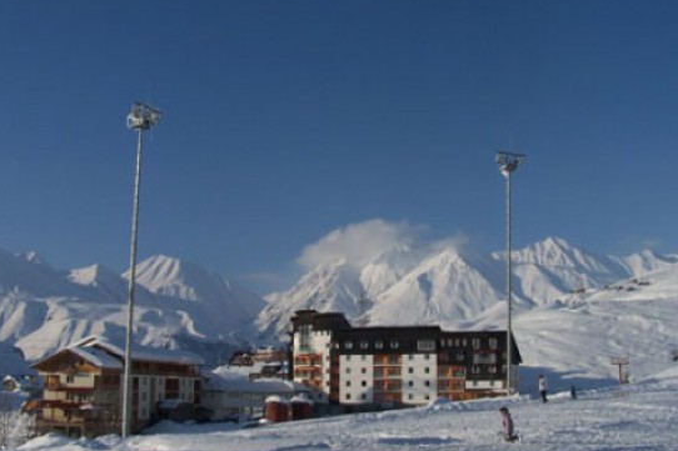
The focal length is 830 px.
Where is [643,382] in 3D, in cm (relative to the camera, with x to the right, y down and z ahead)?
(2175, 1126, 5962)

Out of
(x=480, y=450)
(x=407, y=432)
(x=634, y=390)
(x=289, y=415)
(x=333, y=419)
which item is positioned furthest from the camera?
(x=289, y=415)

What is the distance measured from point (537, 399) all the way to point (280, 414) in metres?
23.9

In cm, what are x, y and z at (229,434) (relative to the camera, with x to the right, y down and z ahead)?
(-491, 936, 3729)

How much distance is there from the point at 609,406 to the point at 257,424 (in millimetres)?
32150

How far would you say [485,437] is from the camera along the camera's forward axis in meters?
30.3

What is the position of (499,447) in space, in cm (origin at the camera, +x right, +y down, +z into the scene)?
(518, 717, 2684)

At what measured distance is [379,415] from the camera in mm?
43730

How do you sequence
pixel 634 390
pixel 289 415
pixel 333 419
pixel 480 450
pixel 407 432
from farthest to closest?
pixel 289 415
pixel 634 390
pixel 333 419
pixel 407 432
pixel 480 450

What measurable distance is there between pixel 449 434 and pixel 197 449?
9671mm

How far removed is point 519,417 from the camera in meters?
37.6

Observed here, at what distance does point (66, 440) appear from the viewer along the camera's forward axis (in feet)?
113

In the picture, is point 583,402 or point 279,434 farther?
point 583,402

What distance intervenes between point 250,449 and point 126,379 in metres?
19.4

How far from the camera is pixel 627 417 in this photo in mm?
35933

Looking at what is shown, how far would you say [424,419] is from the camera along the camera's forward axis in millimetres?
40155

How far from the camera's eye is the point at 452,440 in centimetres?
3022

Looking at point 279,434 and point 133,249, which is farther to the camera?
point 133,249

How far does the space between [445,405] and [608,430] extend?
58.0ft

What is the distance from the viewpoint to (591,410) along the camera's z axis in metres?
39.5

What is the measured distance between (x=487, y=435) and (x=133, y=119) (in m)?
30.7

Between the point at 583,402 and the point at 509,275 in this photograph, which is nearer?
the point at 583,402

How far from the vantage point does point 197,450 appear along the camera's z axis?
28.5 meters
